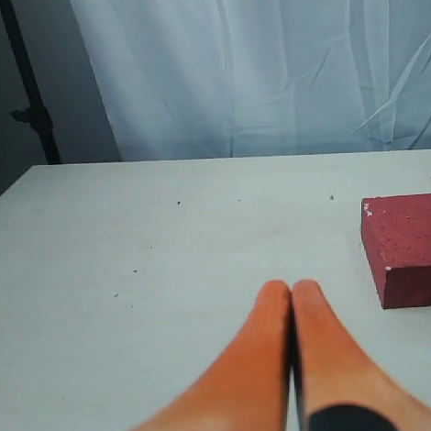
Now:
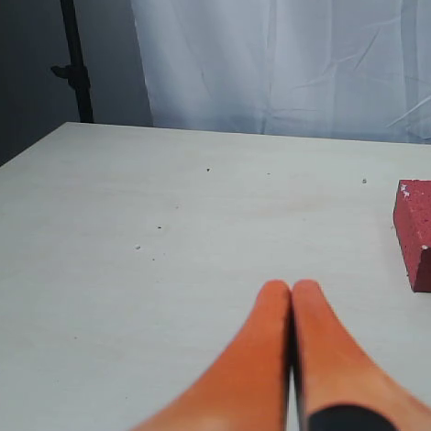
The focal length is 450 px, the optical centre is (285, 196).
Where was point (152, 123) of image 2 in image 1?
[120, 157]
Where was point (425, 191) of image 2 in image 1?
[387, 208]
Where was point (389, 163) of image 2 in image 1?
[354, 175]
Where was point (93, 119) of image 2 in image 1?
[60, 160]
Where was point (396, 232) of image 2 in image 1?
[364, 248]
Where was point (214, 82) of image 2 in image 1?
[176, 111]
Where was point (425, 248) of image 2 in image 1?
[388, 269]
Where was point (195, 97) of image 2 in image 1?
[159, 126]
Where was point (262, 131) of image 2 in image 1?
[231, 151]
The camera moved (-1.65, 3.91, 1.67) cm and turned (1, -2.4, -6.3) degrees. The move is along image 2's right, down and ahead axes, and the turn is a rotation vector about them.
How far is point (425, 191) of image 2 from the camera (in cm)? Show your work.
Match in image 1: (387, 208)
Lens distortion: small
Without the rotation = (387, 208) rotated by (-1, 2.4, 6.3) degrees = (405, 228)
Disparity in y = 228 - 191 = 37 px
Pixels from centre = 228 - 196 = 32 px
Depth = (focal length * move down - pixels from centre * move ahead) / disparity = (450 * 3.91 - 32 * 1.67) / 37 = (1759.5 - 53.44) / 37 = 1706.06 / 37 = 46.1 cm
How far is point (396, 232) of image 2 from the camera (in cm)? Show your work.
Match in image 1: (364, 248)
Lens distortion: small
Without the rotation = (364, 248) rotated by (-1, 2.4, 6.3) degrees = (377, 266)
Disparity in y = 266 - 232 = 34 px
Pixels from centre = 266 - 196 = 70 px
Depth = (focal length * move down - pixels from centre * move ahead) / disparity = (450 * 3.91 - 70 * 1.67) / 34 = (1759.5 - 116.9) / 34 = 1642.6 / 34 = 48.3 cm
